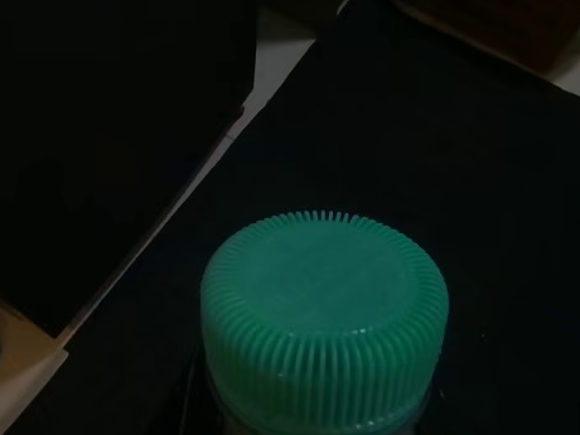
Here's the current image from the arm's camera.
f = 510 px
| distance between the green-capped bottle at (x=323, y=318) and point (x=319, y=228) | 0.7 in |
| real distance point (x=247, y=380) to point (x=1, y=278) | 15.9 in |
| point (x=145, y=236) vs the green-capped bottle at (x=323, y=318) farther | Point (x=145, y=236) |
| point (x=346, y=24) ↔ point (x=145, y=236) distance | 19.2 in |
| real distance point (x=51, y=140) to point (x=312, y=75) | 19.5 in |
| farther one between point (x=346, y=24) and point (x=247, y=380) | Point (x=346, y=24) |
